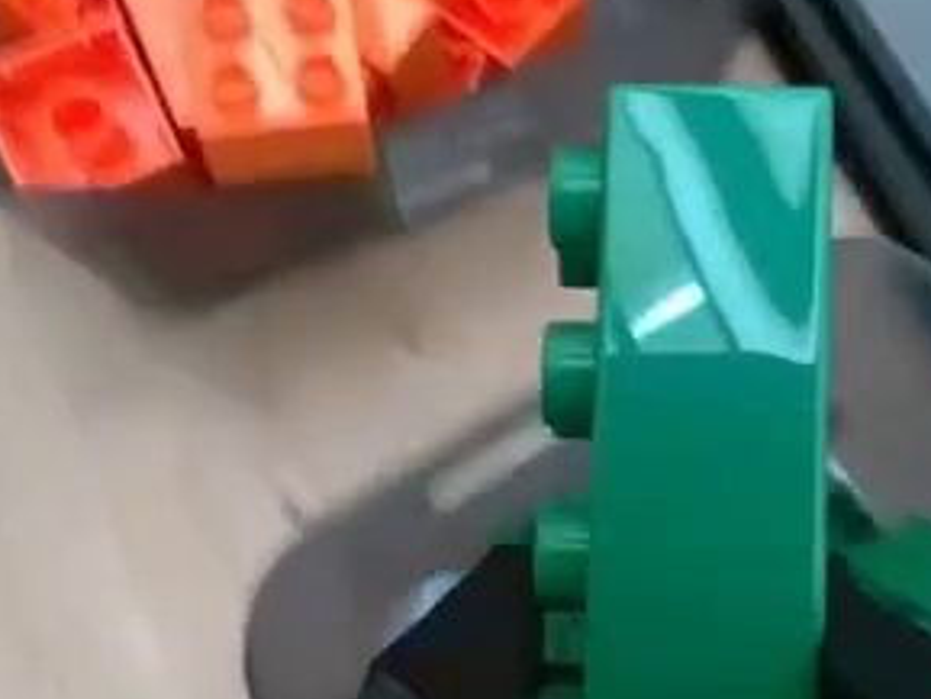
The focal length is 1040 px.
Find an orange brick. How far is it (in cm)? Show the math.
Location: (59, 91)
Edges: (42, 37), (102, 187)
Apparent size = √((102 - 42)² + (187 - 37)²) = 162 px
Physical size ≈ 3.3 cm
Depth = focal length · physical size / apparent size = 1040 · 3.3 / 162 = 21.2 cm
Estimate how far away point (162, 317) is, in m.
0.265
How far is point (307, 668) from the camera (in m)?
0.242
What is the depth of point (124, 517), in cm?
25.2
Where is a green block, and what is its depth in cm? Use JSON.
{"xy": [687, 381], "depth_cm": 8.3}
